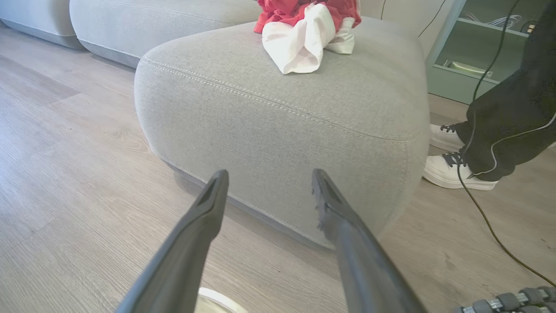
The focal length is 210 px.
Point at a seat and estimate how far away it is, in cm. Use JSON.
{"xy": [282, 130], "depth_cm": 29.7}
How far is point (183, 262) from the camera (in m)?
0.063
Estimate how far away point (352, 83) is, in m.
0.315
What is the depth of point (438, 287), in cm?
44.5
